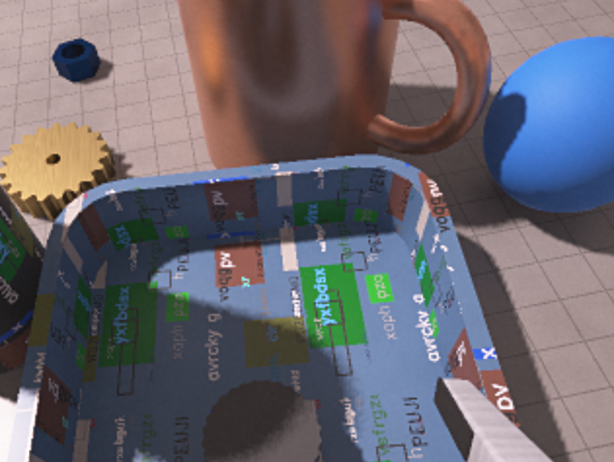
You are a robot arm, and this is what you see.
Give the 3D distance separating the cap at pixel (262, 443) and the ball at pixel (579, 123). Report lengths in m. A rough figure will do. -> ~0.13 metres
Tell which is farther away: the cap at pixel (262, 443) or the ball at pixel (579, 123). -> The ball
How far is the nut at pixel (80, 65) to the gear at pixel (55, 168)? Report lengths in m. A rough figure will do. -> ~0.07 metres
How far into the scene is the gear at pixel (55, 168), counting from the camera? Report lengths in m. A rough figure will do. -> ~0.21 metres
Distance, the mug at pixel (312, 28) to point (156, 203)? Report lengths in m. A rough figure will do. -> ~0.08 metres
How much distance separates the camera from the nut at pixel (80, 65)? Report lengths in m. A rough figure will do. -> ~0.26 metres
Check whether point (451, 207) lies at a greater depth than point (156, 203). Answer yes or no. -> Yes
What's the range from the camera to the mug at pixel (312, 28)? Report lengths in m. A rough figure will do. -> ~0.16 metres
